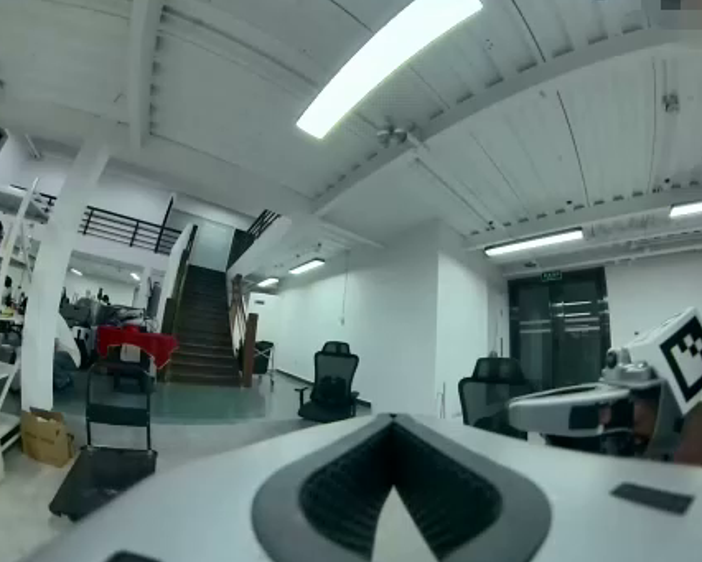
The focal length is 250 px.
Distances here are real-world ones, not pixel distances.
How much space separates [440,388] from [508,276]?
302.4cm

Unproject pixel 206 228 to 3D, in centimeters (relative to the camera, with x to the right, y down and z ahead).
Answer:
(-527.3, -192.5, 865.9)

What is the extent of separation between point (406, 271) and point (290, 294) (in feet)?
12.279

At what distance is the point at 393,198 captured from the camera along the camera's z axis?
281.5 centimetres

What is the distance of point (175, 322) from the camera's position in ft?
15.413

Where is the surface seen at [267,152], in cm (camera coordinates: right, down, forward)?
(-82.6, -123.7, 227.9)

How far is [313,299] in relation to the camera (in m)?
5.240

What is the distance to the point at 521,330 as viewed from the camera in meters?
4.070

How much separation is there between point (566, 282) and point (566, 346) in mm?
1206

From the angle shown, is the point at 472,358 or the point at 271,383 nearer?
the point at 472,358

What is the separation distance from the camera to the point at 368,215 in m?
3.253

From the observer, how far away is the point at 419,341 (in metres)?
2.847

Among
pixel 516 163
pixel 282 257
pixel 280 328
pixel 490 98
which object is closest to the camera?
pixel 490 98

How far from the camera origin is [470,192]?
7.992ft

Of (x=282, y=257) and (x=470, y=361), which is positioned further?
(x=282, y=257)

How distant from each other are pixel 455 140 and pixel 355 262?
2776 millimetres

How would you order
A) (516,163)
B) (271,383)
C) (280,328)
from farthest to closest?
(280,328), (271,383), (516,163)

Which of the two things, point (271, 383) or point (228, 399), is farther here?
point (271, 383)

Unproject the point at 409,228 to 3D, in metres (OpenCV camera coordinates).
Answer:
(0.818, -0.760, 3.447)

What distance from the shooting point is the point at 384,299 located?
3.515 meters

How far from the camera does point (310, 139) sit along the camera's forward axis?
81.09 inches

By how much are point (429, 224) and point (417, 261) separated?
0.516 metres

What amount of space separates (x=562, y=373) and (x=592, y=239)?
2378 millimetres
